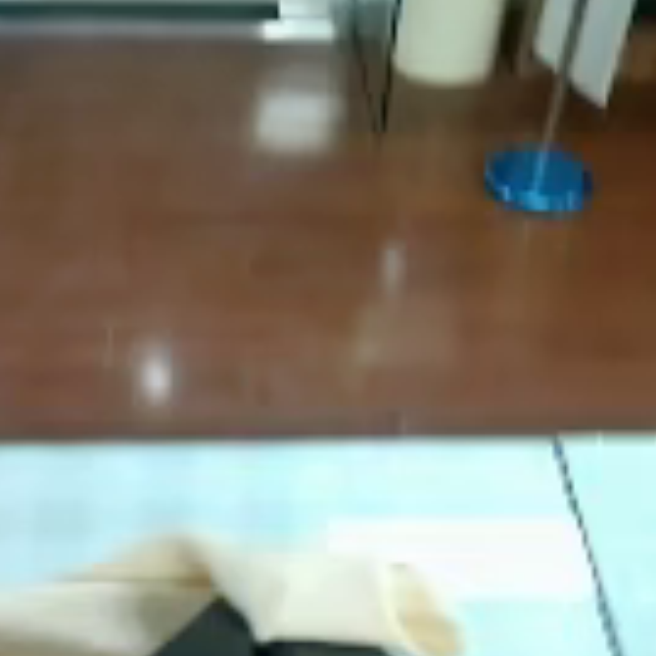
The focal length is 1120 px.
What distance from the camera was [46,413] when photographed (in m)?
0.914

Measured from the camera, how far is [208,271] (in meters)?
1.068

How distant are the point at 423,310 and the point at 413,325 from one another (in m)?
0.024

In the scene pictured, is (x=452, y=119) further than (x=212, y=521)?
Yes

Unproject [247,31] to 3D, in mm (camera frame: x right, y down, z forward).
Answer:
(-102, -370, 1422)

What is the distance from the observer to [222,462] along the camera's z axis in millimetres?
884

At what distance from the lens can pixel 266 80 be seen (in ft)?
4.386

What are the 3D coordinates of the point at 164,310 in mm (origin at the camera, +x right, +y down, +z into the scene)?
(-150, -16, 1021)

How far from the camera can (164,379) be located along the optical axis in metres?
0.956

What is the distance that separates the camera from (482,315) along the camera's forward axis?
41.39 inches

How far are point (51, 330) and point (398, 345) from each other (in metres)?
0.311

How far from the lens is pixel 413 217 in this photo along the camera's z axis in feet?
3.789

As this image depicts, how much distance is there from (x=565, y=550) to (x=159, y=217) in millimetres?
526

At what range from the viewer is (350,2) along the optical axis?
1496 millimetres

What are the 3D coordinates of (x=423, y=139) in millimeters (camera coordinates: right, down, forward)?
(105, -208, 1266)

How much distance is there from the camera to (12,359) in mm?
960

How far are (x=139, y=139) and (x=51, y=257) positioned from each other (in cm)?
21.8

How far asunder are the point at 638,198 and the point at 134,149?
0.537 m

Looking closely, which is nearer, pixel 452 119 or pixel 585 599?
pixel 585 599

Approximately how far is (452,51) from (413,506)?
681mm

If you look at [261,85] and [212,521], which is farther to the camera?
[261,85]
